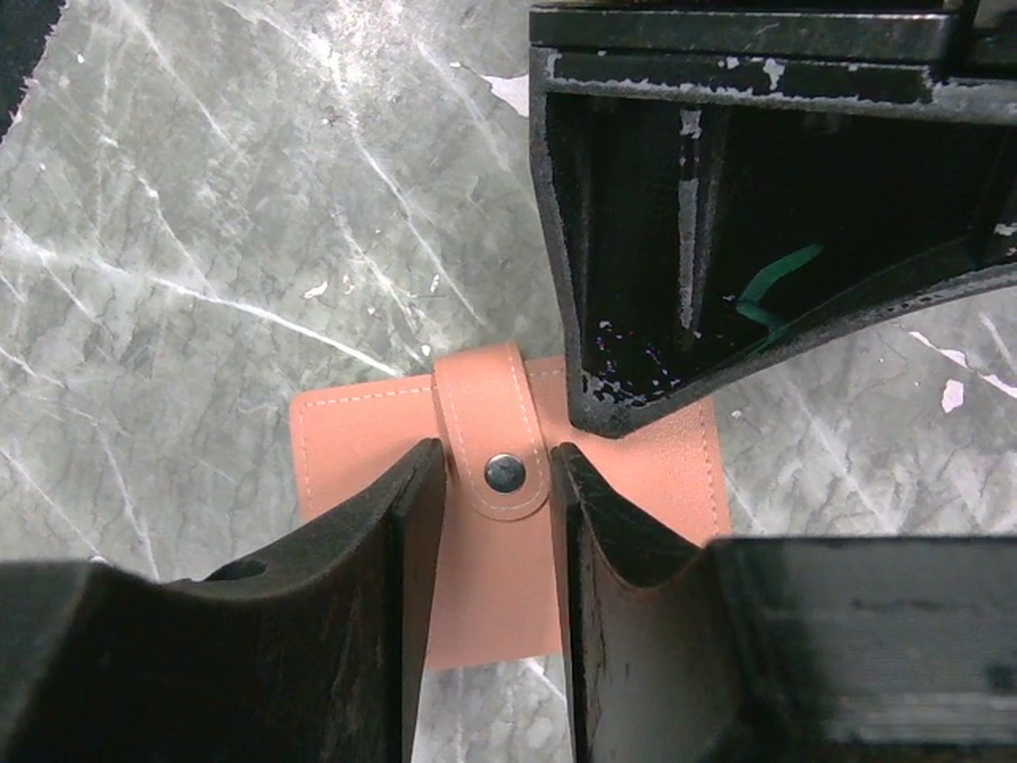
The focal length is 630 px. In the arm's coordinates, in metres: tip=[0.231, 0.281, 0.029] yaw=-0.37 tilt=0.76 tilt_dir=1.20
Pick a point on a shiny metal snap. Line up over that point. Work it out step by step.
Shiny metal snap: at (506, 471)
Going straight down, the gripper lands at: (507, 445)
Gap right in the picture ≈ -0.001 m
Gap up in the picture ≈ -0.007 m
Picture right, in the arm's axes = (cos(yaw), sin(yaw)) = (cos(-0.37), sin(-0.37)) = (0.932, -0.362)
Picture up, in the arm's axes = (-sin(yaw), cos(yaw)) = (0.362, 0.932)
Move = gap right * picture right + gap up * picture up = -0.001 * (0.932, -0.362) + (-0.007) * (0.362, 0.932) = (-0.003, -0.006) m
New position = tip + move = (0.231, 0.281) + (-0.003, -0.006) = (0.228, 0.275) m
Distance to move = sqrt((-0.003)^2 + (-0.006)^2) = 0.007 m
Already lined up (within 0.02 m)? 0.007 < 0.02, so yes
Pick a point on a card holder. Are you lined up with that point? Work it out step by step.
Card holder: at (652, 493)
Going straight down, the gripper lands at: (507, 445)
Gap right in the picture ≈ 0.036 m
Gap up in the picture ≈ -0.012 m
Picture right, in the arm's axes = (cos(yaw), sin(yaw)) = (cos(-0.37), sin(-0.37)) = (0.932, -0.362)
Picture up, in the arm's axes = (-sin(yaw), cos(yaw)) = (0.362, 0.932)
Move = gap right * picture right + gap up * picture up = 0.036 * (0.932, -0.362) + (-0.012) * (0.362, 0.932) = (0.029, -0.024) m
New position = tip + move = (0.231, 0.281) + (0.029, -0.024) = (0.260, 0.257) m
Distance to move = sqrt(0.029^2 + (-0.024)^2) = 0.038 m
Lined up (within 0.02 m)? 0.038 >= 0.02, so no
